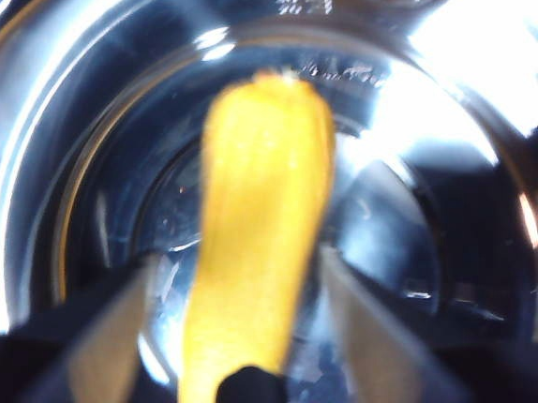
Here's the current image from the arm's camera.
fingertips to the yellow corn located at (261, 225) along approach axis	7 mm.
the yellow corn located at (261, 225) alignment move from the gripper's centerline	4 mm right, then 14 mm up.
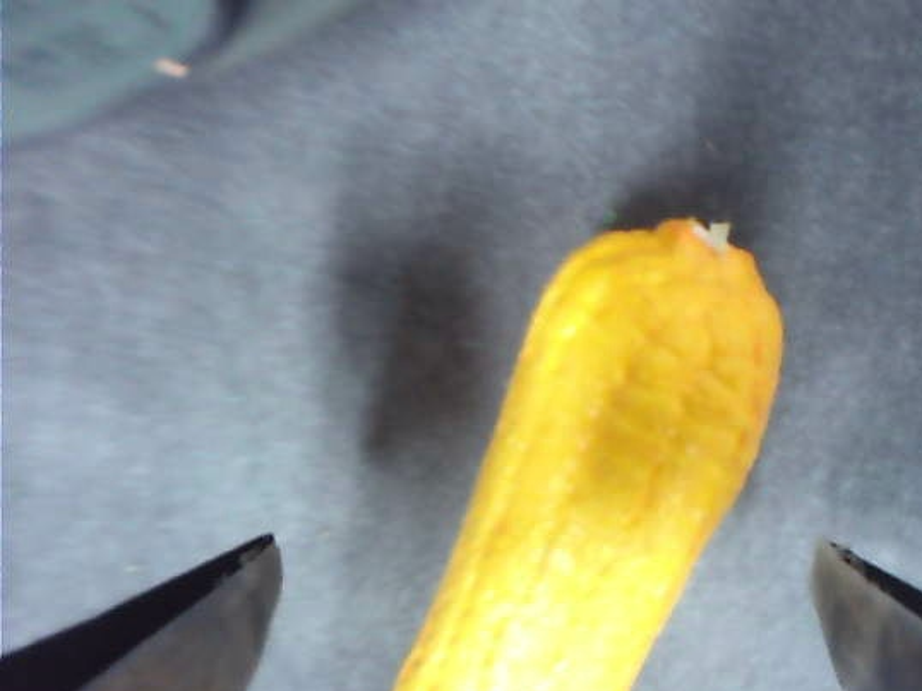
the corn located at (583, 566) alignment move from the gripper's centerline	2 mm right, then 9 mm up.
